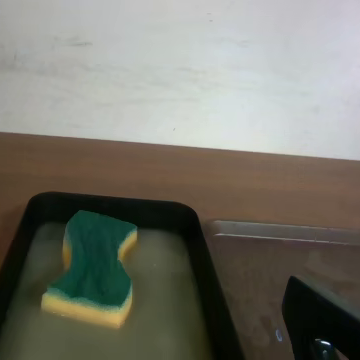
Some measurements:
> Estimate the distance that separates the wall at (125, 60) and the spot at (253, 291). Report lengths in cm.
41.3 centimetres
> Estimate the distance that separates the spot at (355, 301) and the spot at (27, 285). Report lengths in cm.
32.7 centimetres
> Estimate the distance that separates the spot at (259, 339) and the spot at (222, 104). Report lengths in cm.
43.4 centimetres
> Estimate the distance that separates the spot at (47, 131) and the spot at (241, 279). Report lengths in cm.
43.1 centimetres
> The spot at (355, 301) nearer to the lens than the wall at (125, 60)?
yes
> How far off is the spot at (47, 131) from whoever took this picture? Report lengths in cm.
57.9 centimetres
